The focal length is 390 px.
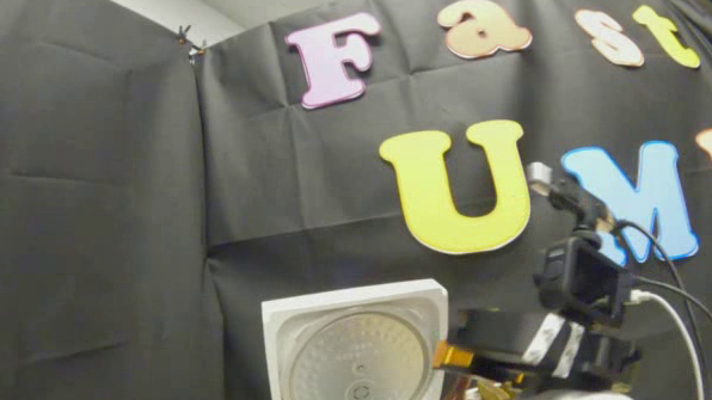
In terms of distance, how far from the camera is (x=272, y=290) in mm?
1000

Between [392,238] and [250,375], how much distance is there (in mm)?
612

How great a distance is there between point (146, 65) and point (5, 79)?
533 mm

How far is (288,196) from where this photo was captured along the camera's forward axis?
1046 mm

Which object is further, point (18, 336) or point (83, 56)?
point (83, 56)

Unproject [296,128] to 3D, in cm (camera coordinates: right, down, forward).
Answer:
(-16.3, -24.1, 109.7)

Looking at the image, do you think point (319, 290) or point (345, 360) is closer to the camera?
point (345, 360)

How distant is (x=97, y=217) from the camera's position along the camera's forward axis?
74.4cm

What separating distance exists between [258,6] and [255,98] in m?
2.411

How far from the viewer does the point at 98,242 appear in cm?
73.0

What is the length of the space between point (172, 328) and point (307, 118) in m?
0.774

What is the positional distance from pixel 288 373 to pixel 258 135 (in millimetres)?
857

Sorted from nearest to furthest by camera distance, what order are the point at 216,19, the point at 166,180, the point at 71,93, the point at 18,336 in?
the point at 18,336 → the point at 71,93 → the point at 166,180 → the point at 216,19

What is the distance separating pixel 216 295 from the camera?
104.4cm

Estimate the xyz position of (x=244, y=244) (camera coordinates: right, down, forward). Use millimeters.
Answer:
(-317, 141, 1044)

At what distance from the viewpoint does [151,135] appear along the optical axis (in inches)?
39.09

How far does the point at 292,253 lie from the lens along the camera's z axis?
1.005 m

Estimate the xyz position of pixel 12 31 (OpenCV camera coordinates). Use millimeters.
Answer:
(-774, -558, 579)

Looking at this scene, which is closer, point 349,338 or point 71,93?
point 349,338

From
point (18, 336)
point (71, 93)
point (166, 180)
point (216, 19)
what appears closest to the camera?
point (18, 336)

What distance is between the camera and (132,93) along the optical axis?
0.960m

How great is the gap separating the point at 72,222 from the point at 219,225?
463 millimetres

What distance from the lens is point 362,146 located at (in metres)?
1.022
